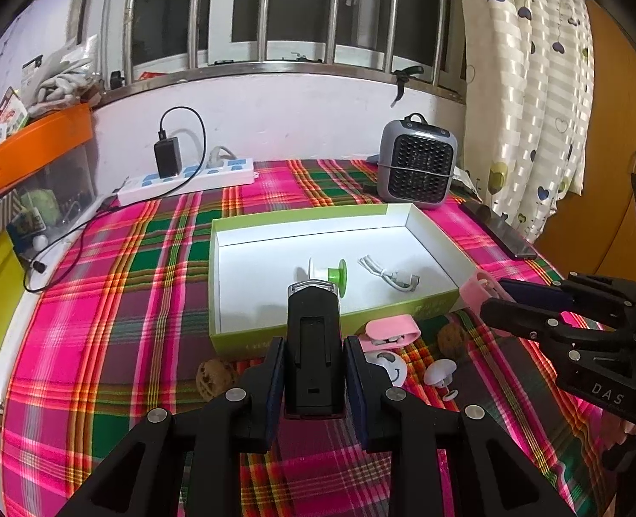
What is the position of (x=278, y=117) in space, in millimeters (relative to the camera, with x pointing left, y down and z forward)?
(80, -294, 482)

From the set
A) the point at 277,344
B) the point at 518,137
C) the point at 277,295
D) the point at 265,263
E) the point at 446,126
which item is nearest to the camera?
the point at 277,344

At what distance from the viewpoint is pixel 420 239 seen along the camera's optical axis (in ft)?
1.014

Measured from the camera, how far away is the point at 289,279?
245mm

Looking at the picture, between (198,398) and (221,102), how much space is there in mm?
508

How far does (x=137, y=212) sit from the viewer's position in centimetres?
34.8

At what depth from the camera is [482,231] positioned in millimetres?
364

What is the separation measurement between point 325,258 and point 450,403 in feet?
0.602

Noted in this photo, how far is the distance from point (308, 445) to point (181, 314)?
0.150m

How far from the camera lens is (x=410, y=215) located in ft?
1.054

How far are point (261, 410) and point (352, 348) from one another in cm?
4.7

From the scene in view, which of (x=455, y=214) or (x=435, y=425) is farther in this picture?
(x=455, y=214)

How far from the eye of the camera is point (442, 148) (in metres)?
0.328

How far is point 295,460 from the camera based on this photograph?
0.122 m

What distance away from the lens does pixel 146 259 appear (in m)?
0.255

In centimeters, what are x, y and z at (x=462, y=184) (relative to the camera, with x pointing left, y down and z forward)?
(-31.0, -16.3, 48.7)

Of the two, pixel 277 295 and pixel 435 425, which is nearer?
pixel 435 425

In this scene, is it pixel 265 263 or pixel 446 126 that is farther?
pixel 446 126

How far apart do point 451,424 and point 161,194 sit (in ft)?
1.554

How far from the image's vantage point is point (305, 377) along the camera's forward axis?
98mm

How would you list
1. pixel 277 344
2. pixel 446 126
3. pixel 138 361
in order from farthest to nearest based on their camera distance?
pixel 446 126, pixel 138 361, pixel 277 344

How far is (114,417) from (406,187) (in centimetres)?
43.1

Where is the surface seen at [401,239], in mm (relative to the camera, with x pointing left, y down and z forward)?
(-103, -24, 311)
